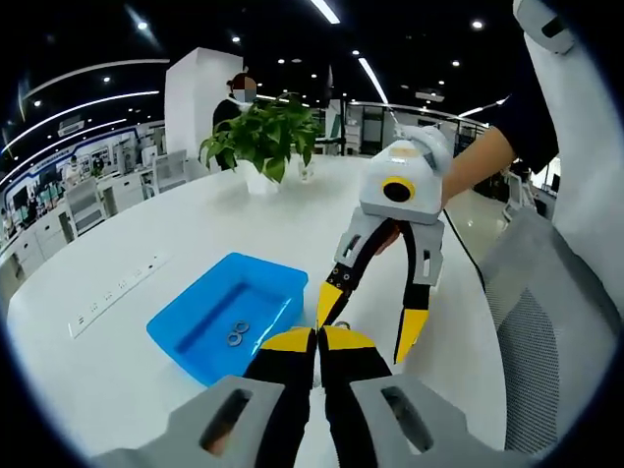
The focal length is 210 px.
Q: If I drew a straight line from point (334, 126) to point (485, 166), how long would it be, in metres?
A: Looks like 1.876 metres.
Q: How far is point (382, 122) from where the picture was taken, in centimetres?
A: 484.2 centimetres or so.
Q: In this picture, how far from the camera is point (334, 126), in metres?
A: The camera is 1.811 metres from point (334, 126).
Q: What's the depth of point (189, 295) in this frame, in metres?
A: Roughly 0.208 metres.
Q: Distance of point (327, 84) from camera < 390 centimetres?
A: Yes
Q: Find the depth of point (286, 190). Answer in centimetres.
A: Somewhere near 73.7 centimetres.
